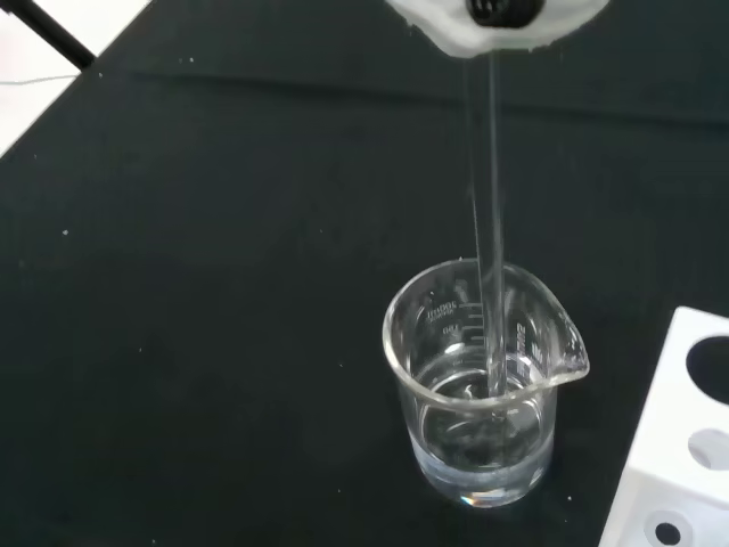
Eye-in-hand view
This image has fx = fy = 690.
Question: Which one's nearer, the surface at (289, 269) or the surface at (157, 171)?
Answer: The surface at (289, 269).

Question: Which of the two, the surface at (41, 437) or the surface at (656, 91), is further from the camera?
Answer: The surface at (656, 91).

Question: What's the range from the camera to the surface at (485, 511), in centimeters? Round it.
Answer: 32 cm.

Question: How far apart, point to point, are the surface at (305, 258) and the surface at (41, 437), in centimeters? Round it.
Answer: 18 cm.

Question: Checking: how far is the surface at (157, 171) from the surface at (656, 91), in centimeters? Round it.
Answer: 35 cm.

Question: Tell me the distance between the surface at (485, 511) and the surface at (63, 396). Give it in centimeters. Round it.
Answer: 24 cm.

Question: Can you tell if the surface at (305, 258) is more than 27 cm away from the camera?
Answer: Yes.

Question: How far away from the viewer does the surface at (63, 396) sit, in centimeters? Round it.
Answer: 39 cm.

